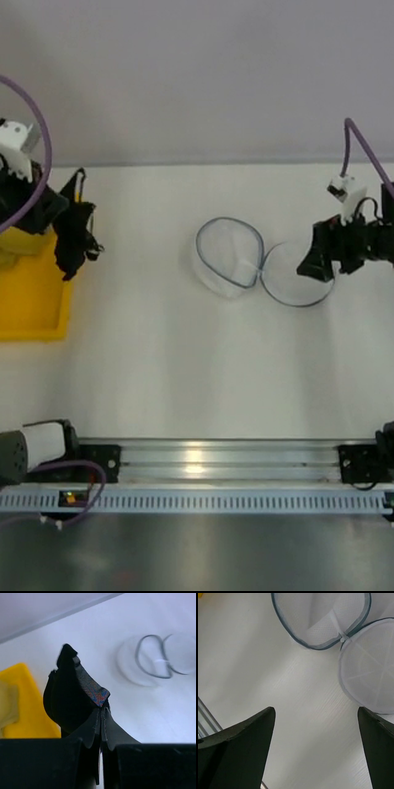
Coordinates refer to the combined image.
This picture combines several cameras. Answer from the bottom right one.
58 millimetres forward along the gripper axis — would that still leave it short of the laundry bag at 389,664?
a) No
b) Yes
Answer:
b
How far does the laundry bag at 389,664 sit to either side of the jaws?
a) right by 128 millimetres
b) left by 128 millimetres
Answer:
a
